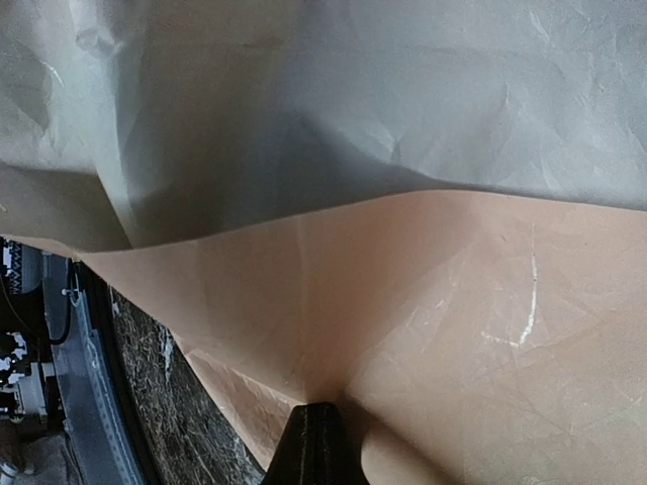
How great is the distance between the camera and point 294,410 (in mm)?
87

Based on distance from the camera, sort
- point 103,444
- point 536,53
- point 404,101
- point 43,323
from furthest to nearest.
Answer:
point 43,323, point 103,444, point 404,101, point 536,53

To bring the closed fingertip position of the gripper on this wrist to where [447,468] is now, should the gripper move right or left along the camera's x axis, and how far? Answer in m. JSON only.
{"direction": "right", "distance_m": 0.032}

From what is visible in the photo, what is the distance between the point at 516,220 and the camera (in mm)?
64

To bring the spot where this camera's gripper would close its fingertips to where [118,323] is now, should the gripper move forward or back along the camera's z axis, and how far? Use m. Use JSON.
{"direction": "forward", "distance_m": 0.132}

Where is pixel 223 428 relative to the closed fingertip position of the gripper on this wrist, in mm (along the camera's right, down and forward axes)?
(-40, 29, 40)

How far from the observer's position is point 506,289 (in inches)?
2.56

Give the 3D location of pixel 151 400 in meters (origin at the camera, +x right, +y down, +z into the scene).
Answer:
(-0.103, 0.099, 0.187)

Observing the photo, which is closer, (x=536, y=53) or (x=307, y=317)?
(x=536, y=53)

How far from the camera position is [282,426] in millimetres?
104

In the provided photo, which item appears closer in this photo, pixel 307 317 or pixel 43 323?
pixel 307 317

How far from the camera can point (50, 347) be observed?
568mm

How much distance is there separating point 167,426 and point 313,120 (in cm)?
18.5

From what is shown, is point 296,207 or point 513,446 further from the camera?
point 296,207

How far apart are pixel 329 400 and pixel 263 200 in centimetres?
6.5

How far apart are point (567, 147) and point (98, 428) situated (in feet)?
1.423

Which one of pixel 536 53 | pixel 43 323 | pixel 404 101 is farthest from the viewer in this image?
pixel 43 323

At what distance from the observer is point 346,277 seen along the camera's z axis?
0.088 m

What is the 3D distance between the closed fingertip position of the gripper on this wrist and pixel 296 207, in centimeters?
6.3

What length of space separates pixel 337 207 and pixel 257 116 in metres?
0.047

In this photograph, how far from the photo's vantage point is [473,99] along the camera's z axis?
2.78 inches

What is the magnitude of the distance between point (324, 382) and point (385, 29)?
102 millimetres

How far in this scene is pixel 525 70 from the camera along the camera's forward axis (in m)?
0.062

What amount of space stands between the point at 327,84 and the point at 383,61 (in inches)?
0.75

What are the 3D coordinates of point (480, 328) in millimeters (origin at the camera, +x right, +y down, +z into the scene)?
(36, 19, 68)

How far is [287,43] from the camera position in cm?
10.5

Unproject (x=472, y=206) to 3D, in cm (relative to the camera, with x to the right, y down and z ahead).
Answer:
(3.5, -0.8, 7.0)
